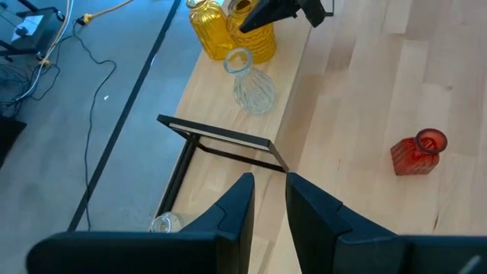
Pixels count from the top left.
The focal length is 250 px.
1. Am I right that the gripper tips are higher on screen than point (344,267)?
Yes.
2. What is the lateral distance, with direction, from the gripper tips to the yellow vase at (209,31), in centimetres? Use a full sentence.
Relative to the jaws, the side-to-side position of the yellow vase at (209,31) is 6.9 cm left.
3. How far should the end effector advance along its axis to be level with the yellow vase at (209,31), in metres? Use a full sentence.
Moving straight along its axis, the tool tip reaches the level of the yellow vase at (209,31) after 0.328 m.
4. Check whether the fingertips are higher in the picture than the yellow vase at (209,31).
No.
